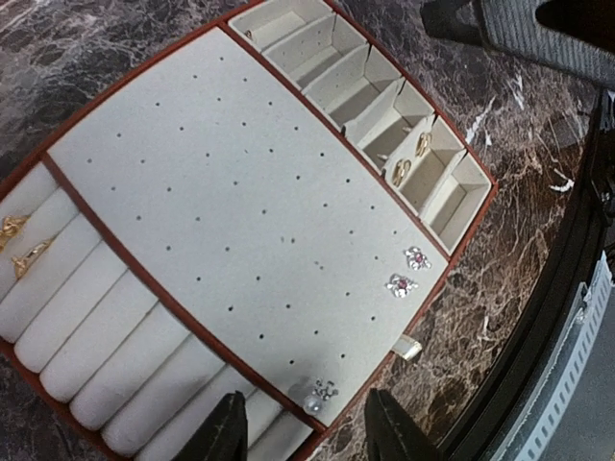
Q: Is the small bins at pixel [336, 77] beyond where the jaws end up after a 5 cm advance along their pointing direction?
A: Yes
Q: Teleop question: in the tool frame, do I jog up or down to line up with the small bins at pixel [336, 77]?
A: up
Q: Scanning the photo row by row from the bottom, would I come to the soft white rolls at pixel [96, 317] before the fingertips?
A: No
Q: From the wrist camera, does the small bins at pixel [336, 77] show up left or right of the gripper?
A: right
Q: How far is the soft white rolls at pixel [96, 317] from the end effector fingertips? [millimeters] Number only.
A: 75
